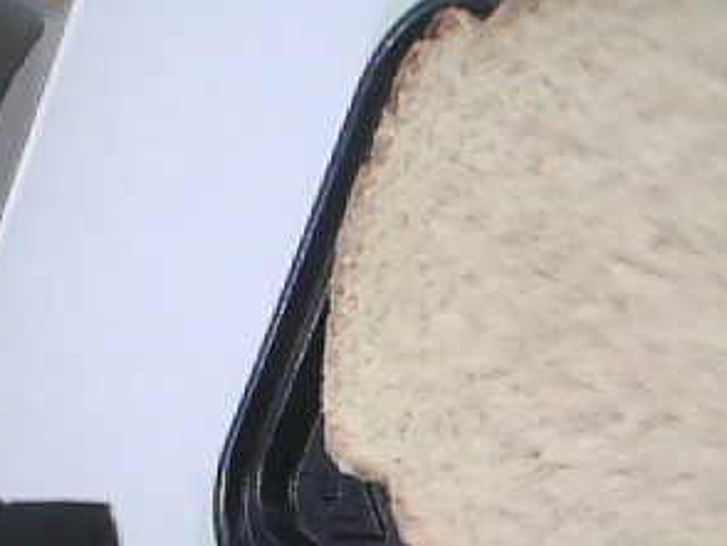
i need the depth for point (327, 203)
Approximately 10.6 inches

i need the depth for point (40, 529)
Approximately 4.1 inches

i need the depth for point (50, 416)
Approximately 19.0 inches

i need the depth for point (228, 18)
Approximately 17.5 inches

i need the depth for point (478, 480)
Approximately 7.8 inches

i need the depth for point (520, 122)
Approximately 8.2 inches

